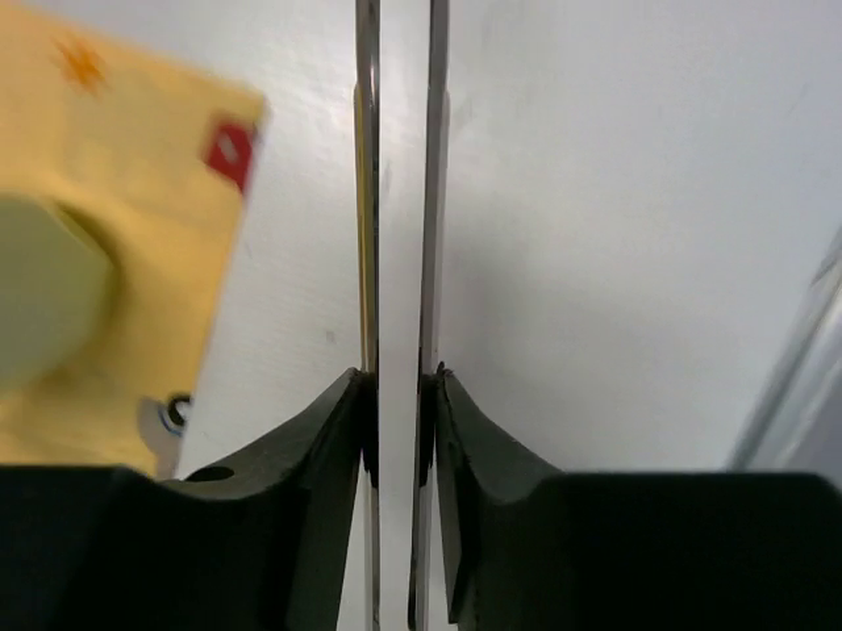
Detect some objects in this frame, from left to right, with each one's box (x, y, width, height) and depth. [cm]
pale green object: [0, 195, 116, 197], 18.9 cm
orange paper sheet: [0, 1, 264, 470], 21.5 cm
silver metal bar: [354, 0, 26, 631], 20.8 cm
silver metal bar: [408, 0, 41, 631], 21.0 cm

